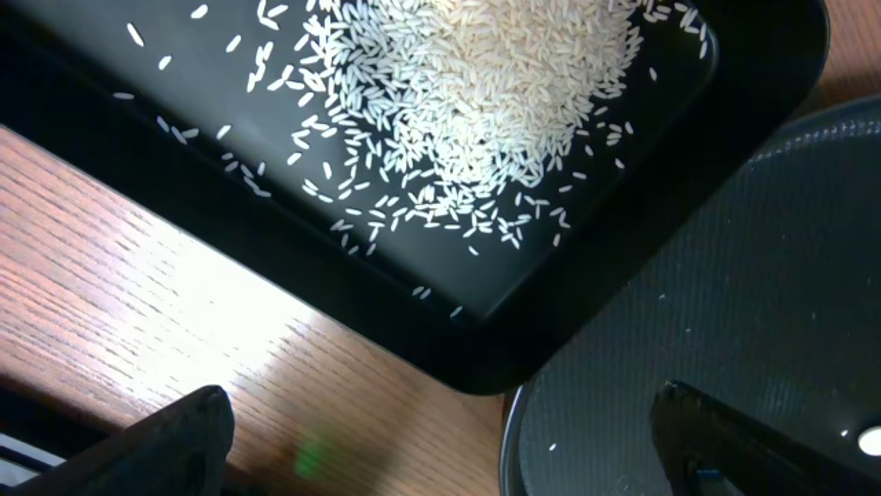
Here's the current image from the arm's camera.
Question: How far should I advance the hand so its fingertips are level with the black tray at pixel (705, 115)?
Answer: Approx. 12.3 cm.

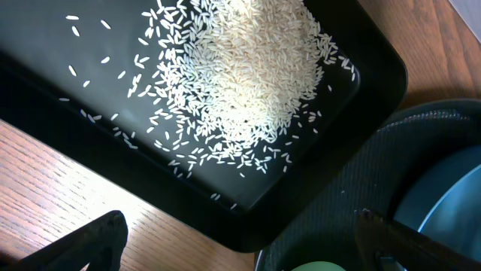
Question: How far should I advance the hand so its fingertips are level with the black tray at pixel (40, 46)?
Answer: Approx. 9.6 cm.

